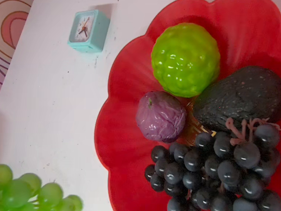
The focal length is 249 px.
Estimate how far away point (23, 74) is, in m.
0.55
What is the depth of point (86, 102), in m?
0.42
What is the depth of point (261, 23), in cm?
25.3
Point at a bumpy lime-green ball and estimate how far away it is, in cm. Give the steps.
Pixel: (185, 59)
Edges: (162, 33), (207, 86)
Apparent span = sqrt((207 - 162)^2 + (86 - 33)^2) = 70 px
Physical span: about 7.3 cm
Depth = focal length * physical span / apparent span = 249 * 7.3 / 70 = 26.0 cm
